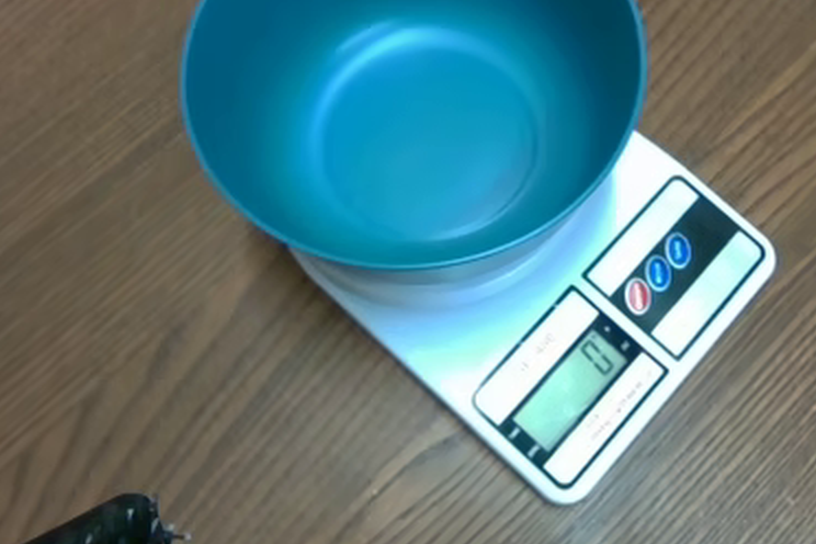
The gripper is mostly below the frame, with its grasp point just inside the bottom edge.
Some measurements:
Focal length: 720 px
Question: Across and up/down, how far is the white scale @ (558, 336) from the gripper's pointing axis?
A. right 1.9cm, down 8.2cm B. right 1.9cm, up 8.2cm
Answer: A

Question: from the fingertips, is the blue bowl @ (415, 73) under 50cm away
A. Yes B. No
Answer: A

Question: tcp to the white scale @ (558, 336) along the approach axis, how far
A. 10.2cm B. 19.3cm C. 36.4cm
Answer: B

